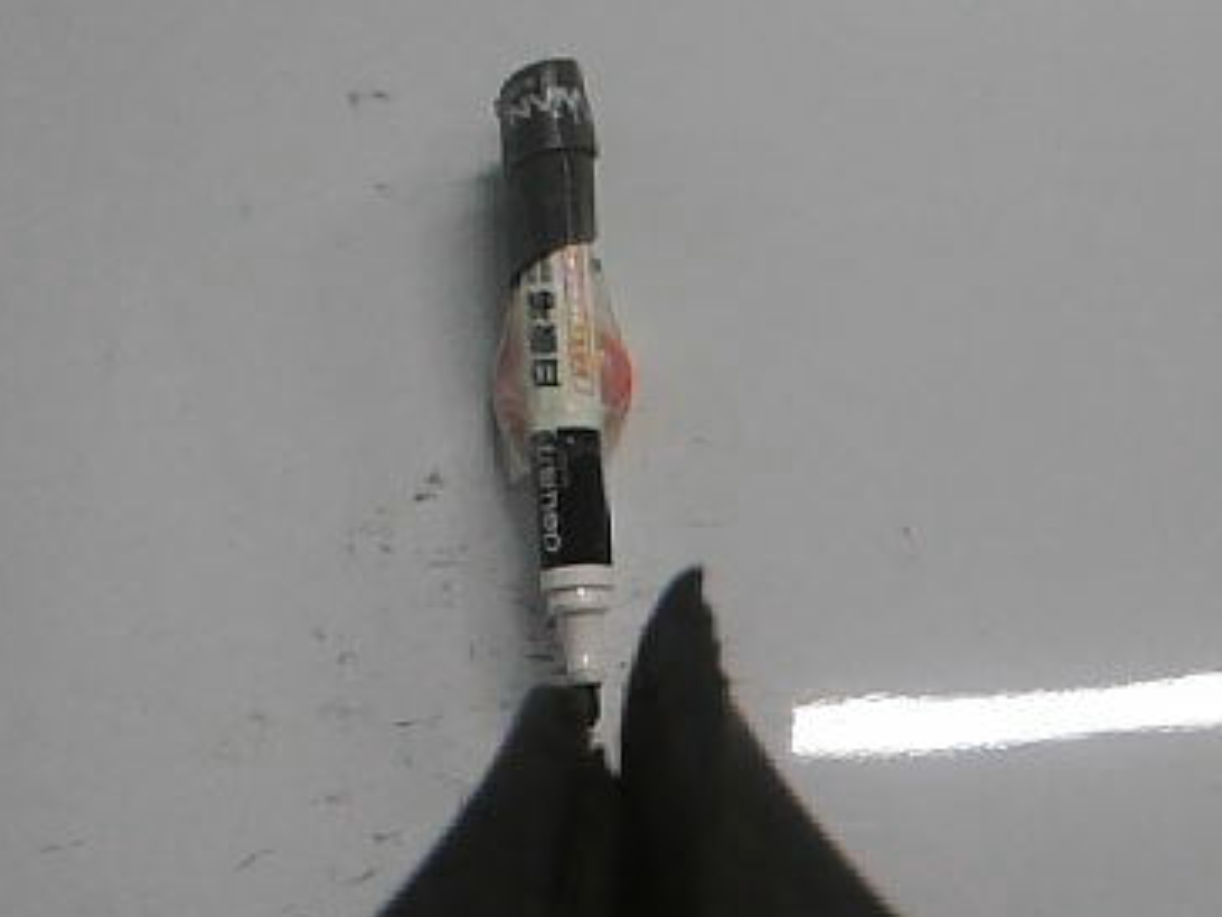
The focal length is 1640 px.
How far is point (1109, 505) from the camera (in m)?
0.345
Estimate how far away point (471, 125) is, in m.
0.369
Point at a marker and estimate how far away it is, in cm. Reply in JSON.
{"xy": [558, 398], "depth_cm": 32.9}
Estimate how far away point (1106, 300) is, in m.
0.355
